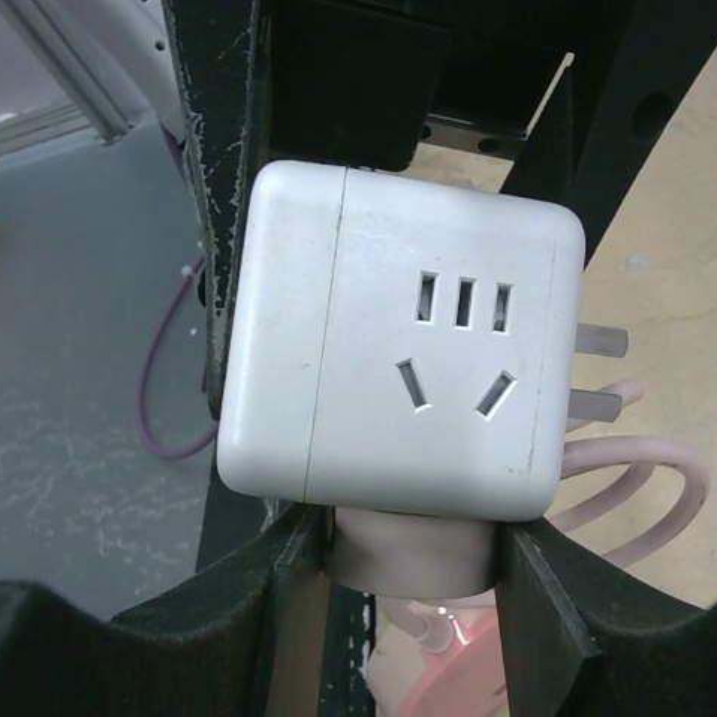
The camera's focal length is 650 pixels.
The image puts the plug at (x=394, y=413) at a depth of 104 millimetres.
